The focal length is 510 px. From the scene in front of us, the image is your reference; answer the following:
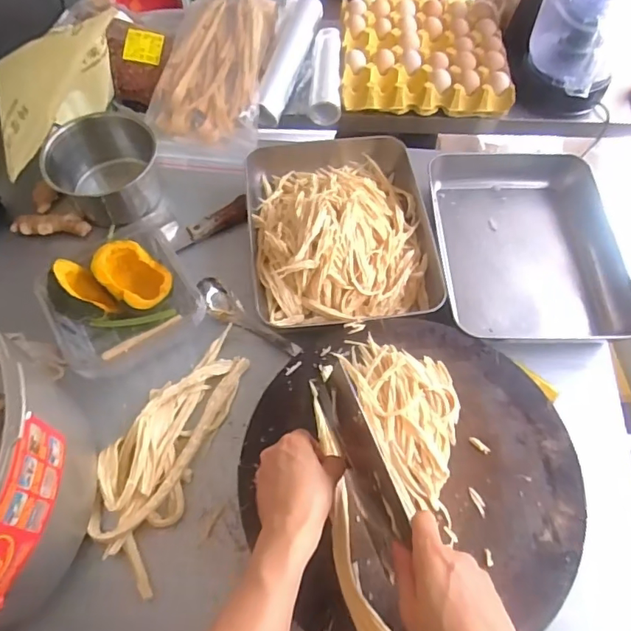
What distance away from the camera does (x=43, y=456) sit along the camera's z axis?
0.42 meters

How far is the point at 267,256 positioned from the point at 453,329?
256mm

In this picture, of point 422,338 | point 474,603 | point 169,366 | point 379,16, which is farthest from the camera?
point 379,16

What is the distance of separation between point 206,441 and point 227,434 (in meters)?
0.03

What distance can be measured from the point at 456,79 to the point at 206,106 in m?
0.43

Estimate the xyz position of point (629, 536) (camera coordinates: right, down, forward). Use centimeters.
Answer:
(34.7, 24.4, 56.0)

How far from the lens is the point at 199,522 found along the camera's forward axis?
54.7 centimetres

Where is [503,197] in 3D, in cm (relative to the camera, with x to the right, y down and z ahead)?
(28.1, -17.5, 75.5)

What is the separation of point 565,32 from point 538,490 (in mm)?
744

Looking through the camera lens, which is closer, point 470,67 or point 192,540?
point 192,540

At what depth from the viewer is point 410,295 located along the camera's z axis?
0.67 meters

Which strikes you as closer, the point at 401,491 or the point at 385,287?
the point at 401,491

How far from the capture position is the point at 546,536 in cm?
49.1

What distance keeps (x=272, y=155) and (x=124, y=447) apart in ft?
1.52

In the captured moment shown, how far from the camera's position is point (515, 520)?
501mm

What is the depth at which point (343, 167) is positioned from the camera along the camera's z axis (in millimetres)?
773

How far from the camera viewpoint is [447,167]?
0.81 metres

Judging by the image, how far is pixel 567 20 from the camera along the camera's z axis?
79.1 cm

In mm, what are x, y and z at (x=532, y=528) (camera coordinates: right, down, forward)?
(213, 208, 496)

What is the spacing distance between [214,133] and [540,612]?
74.1 cm

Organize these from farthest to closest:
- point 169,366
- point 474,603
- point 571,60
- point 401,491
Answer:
point 571,60
point 169,366
point 401,491
point 474,603

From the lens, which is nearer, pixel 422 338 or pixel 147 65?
pixel 422 338

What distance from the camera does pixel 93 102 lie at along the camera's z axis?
0.73m
